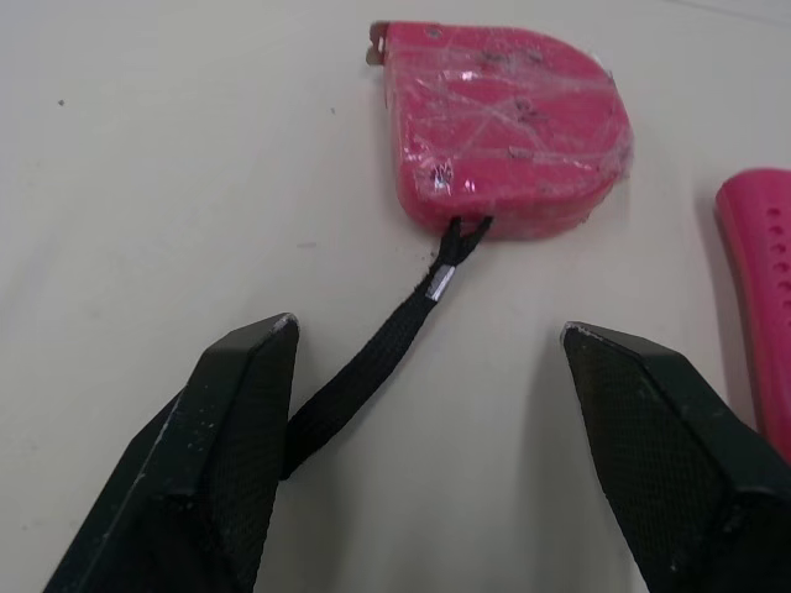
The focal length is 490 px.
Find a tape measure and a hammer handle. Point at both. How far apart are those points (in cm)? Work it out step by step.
Tape measure: pixel (507, 124), depth ~ 10.8 cm
Hammer handle: pixel (757, 284), depth ~ 10.2 cm
Gap across the image ~ 6.3 cm
Depth gap = 10.8 - 10.2 = 0.6 cm
Total distance = sqrt(gap across the image**2 + depth gap**2) = sqrt(6.3**2 + 0.6**2) = 6.3 cm
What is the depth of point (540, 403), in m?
0.098
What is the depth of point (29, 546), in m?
0.082
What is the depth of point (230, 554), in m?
0.063
